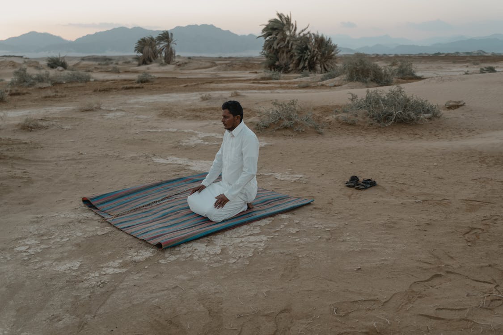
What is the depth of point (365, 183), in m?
5.44
